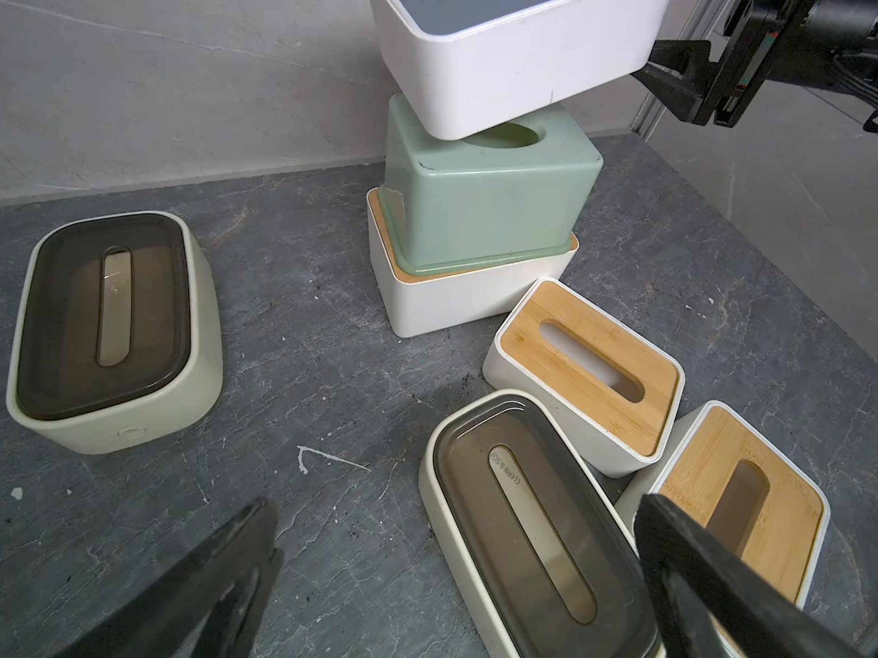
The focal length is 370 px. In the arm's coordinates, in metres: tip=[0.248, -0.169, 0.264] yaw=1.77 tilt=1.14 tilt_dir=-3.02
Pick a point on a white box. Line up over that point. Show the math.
White box: pixel (483, 62)
Where the gripper would land: (408, 589)
Gap right in the image ≈ 0.012 m
Gap up in the image ≈ 0.224 m
Image right, in the arm's axes = (cos(yaw), sin(yaw)) = (cos(1.77), sin(1.77)) = (-0.198, 0.980)
Image up, in the arm's axes = (-sin(yaw), cos(yaw)) = (-0.980, -0.198)
Move = gap right × image right + gap up × image up = 0.012 × (-0.198, 0.980) + 0.224 × (-0.980, -0.198) = (-0.222, -0.033) m
Target = tip + move = (0.248, -0.169) + (-0.222, -0.033) = (0.026, -0.202) m
Distance to move = √((-0.222)² + (-0.033)²) = 0.224 m
Lined up already (within 0.02 m)? 0.224 ≥ 0.02, so no
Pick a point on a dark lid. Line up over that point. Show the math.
Dark lid: pixel (106, 313)
Where the gripper would land: (408, 589)
Gap right in the image ≈ -0.266 m
Gap up in the image ≈ 0.169 m
Image right, in the arm's axes = (cos(yaw), sin(yaw)) = (cos(1.77), sin(1.77)) = (-0.198, 0.980)
Image up, in the arm's axes = (-sin(yaw), cos(yaw)) = (-0.980, -0.198)
Move = gap right × image right + gap up × image up = -0.266 × (-0.198, 0.980) + 0.169 × (-0.980, -0.198) = (-0.113, -0.294) m
Target = tip + move = (0.248, -0.169) + (-0.113, -0.294) = (0.135, -0.463) m
Distance to move = √((-0.113)² + (-0.294)²) = 0.315 m
Lined up already (within 0.02 m)? 0.315 ≥ 0.02, so no
